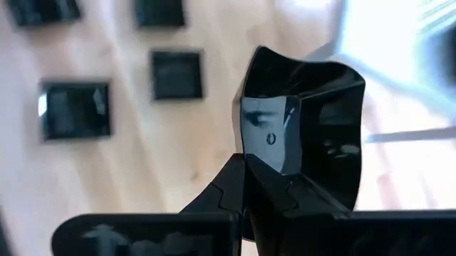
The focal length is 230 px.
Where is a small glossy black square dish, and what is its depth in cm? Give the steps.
Position in the image: (73, 102)
Edges: (72, 81), (75, 138)
Span in pixels = sqrt((75 - 72)^2 + (138 - 81)^2) = 57 px
Physical span: about 6.1 cm
Distance from the camera = focal length * physical span / span in pixels = 230 * 6.1 / 57 = 24.6 cm
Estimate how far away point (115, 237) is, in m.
0.034
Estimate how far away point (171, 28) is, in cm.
28.4
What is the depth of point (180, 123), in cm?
28.1
